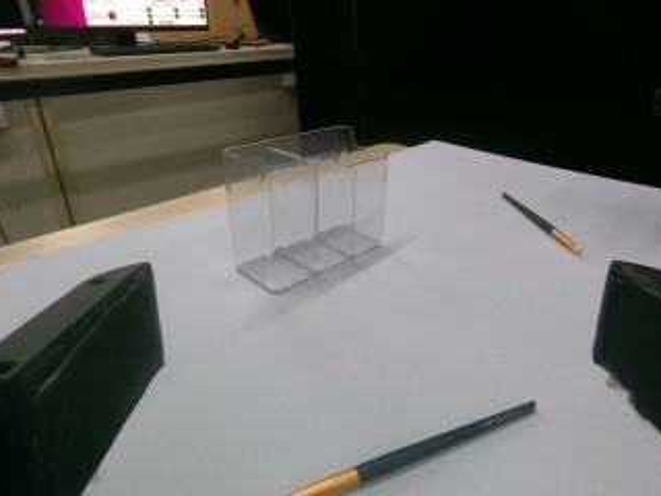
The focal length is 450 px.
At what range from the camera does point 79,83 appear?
38.60 inches

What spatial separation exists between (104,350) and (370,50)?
5.229ft

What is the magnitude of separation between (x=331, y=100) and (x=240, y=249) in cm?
128.3

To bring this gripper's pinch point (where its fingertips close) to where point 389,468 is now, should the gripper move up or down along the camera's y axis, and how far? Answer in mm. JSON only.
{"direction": "down", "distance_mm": 94}

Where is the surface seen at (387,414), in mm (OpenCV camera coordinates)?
(31, 89, 240)

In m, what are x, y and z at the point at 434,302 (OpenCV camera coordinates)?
(0.078, 0.041, 0.335)

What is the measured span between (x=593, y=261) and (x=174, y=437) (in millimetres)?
361

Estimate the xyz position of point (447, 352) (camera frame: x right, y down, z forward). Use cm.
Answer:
(7.4, 6.7, 28.5)

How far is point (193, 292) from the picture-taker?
1.133ft

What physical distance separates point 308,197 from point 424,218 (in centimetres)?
18.6

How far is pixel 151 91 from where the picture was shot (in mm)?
1482

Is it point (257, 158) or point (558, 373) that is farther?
point (257, 158)

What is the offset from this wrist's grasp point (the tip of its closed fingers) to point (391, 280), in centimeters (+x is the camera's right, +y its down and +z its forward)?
(3.9, 1.8, 24.9)

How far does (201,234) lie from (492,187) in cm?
35.3

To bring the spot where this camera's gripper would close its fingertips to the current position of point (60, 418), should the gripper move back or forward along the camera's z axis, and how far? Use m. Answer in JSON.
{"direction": "back", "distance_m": 0.053}

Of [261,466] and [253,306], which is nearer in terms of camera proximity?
[261,466]

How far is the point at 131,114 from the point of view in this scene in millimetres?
1461

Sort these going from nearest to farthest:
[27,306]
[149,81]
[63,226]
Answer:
[27,306]
[149,81]
[63,226]

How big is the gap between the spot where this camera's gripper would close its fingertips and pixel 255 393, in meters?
0.167

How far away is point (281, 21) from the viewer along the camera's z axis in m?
1.975

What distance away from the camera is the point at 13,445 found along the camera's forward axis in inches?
2.16

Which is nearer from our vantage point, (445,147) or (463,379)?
(463,379)

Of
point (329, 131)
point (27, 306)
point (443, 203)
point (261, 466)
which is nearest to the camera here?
point (261, 466)

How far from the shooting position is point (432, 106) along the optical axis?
4.543ft

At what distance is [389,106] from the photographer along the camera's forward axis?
1517mm

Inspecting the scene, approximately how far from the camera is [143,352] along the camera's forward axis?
8.2cm

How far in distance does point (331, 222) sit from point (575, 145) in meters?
0.982
